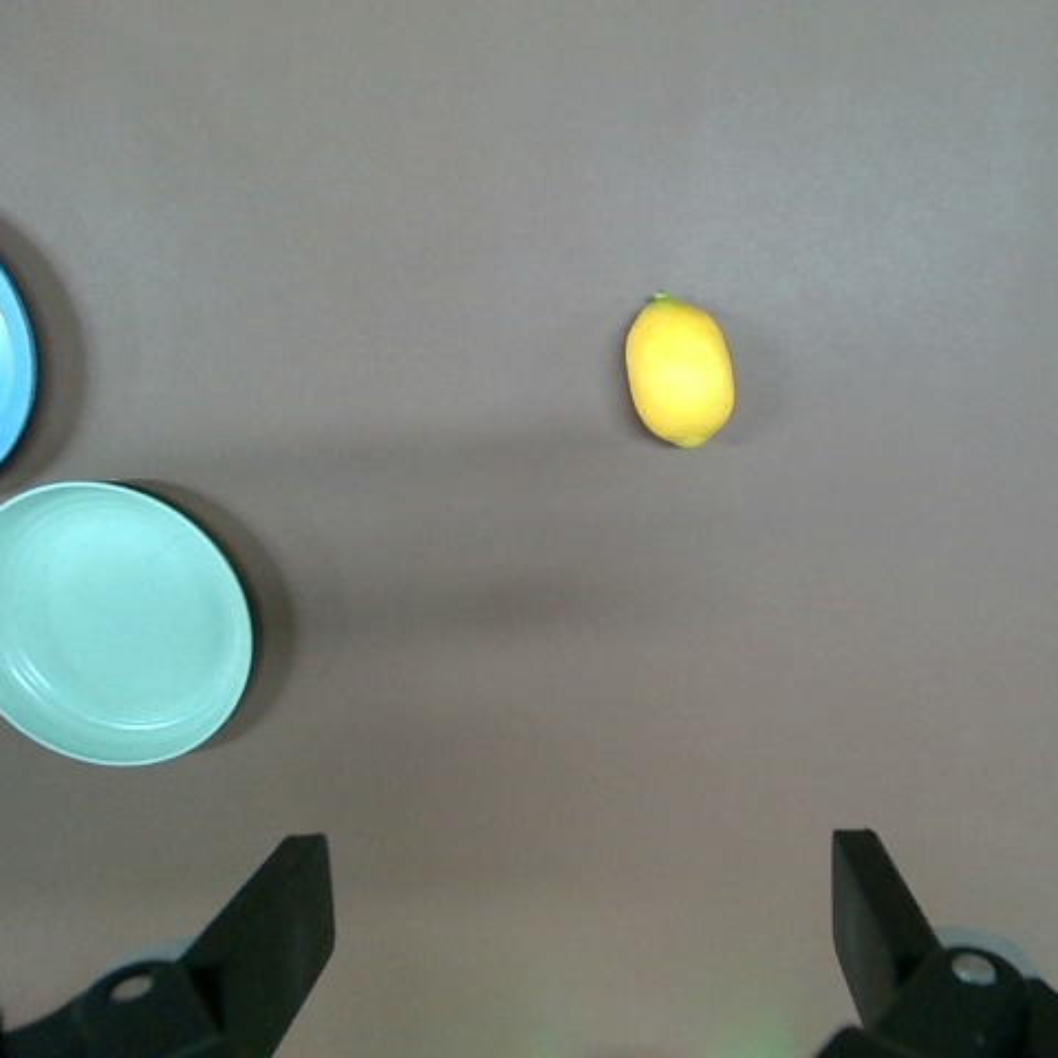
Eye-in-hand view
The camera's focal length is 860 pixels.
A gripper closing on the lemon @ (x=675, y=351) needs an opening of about 6.0 centimetres.
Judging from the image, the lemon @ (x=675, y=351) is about 8.4 centimetres long.
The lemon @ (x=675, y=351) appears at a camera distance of 48.0 centimetres.
